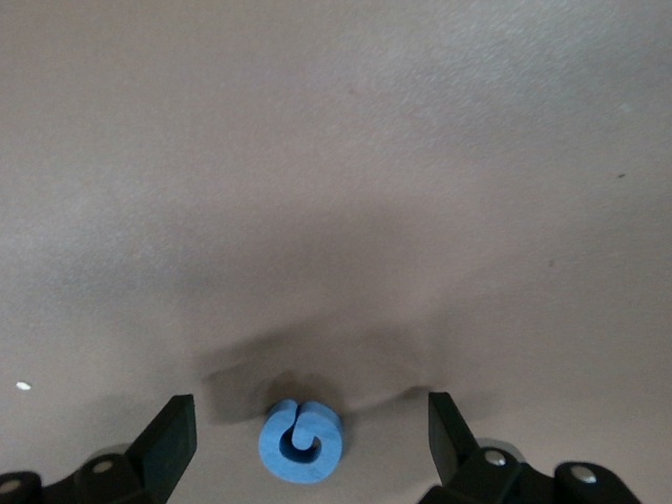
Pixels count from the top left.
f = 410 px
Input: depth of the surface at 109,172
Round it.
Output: 14 cm
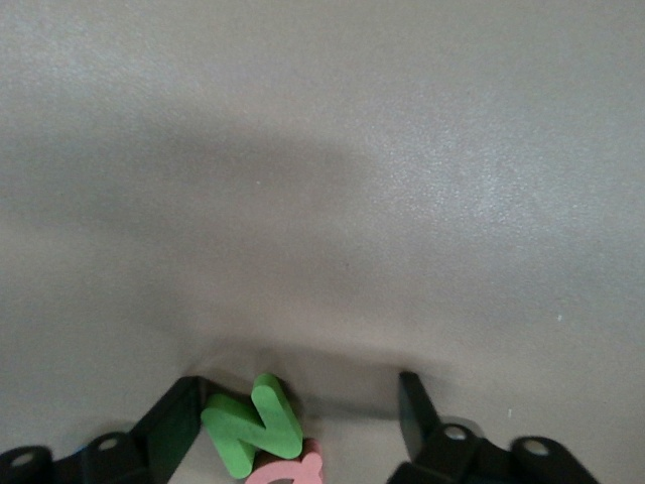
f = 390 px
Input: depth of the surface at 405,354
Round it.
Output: 15 cm
